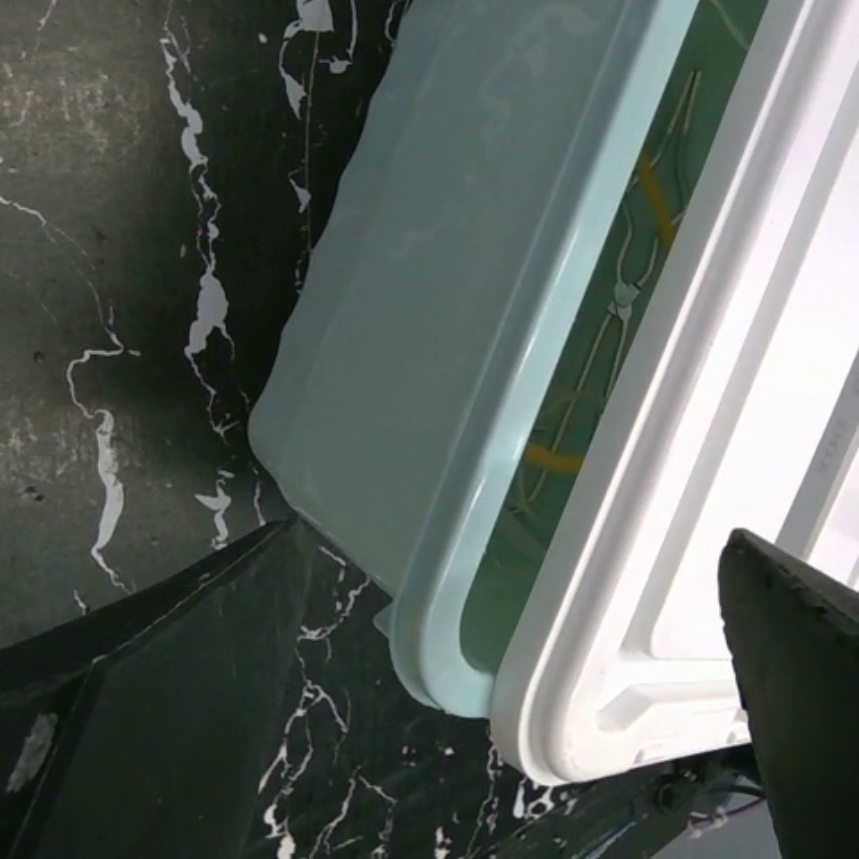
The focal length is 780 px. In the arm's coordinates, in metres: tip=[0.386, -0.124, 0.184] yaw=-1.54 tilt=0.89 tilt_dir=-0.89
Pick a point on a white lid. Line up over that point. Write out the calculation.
White lid: at (858, 210)
Where the gripper would land: (166, 356)
Error right in the image ≈ 0.142 m
Error up in the image ≈ 0.050 m
Image right, in the arm's axes = (cos(yaw), sin(yaw)) = (cos(-1.54), sin(-1.54)) = (0.031, -1.000)
Image up, in the arm's axes = (-sin(yaw), cos(yaw)) = (1.000, 0.031)
Move = error right × image right + error up × image up = 0.142 × (0.031, -1.000) + 0.050 × (1.000, 0.031) = (0.054, -0.140) m
New position = tip + move = (0.386, -0.124) + (0.054, -0.140) = (0.440, -0.264) m
Distance to move = √(0.054² + (-0.140)²) = 0.150 m
Lined up already (within 0.02 m)? 0.150 ≥ 0.02, so no
